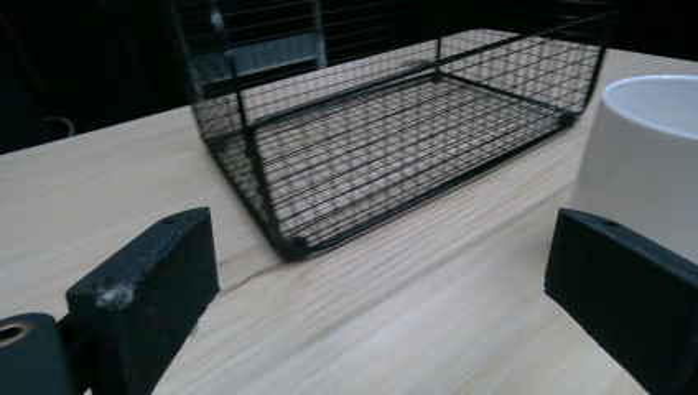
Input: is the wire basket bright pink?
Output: no, it's black
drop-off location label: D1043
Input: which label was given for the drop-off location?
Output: the drop-off location label is D1043.
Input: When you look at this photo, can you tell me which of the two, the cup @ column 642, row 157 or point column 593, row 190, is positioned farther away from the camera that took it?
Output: point column 593, row 190
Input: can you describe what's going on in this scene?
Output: a gripper with two dark fingers is held over a light wooden table. there's a black wire basket with nothing in it further back and a white cup off to the right. the background behind the table is mostly dark.
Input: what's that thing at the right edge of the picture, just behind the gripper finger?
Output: it's a white cup.
